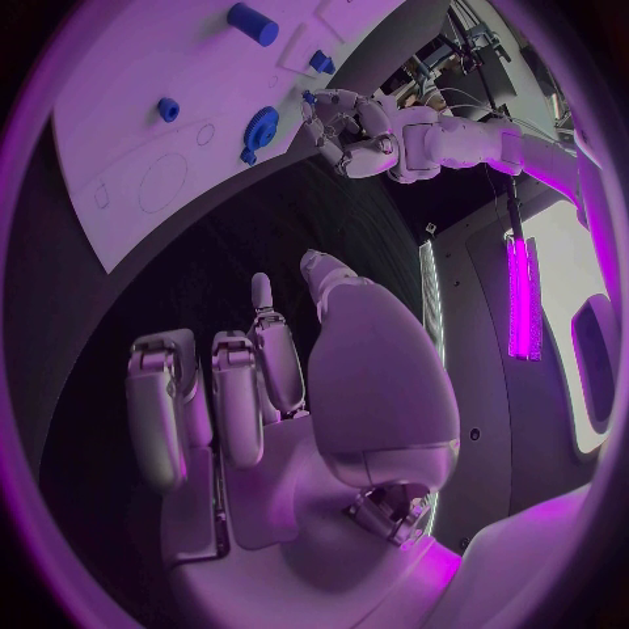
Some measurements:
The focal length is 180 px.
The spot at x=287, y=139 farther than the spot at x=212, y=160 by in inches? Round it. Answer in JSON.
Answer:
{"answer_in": 5}
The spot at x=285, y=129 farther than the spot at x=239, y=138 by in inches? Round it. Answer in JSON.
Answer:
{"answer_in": 3}
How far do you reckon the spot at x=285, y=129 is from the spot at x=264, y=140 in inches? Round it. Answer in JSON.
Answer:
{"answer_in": 4}
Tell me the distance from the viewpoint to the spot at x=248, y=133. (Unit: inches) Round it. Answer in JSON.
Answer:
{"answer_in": 7}
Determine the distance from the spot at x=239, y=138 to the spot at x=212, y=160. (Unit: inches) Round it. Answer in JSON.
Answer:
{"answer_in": 2}
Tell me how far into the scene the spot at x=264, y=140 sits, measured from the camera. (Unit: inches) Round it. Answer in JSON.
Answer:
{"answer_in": 8}
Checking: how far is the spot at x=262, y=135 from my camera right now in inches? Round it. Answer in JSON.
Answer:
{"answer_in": 8}
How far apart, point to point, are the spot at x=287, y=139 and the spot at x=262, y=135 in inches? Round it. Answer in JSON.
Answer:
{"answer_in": 6}
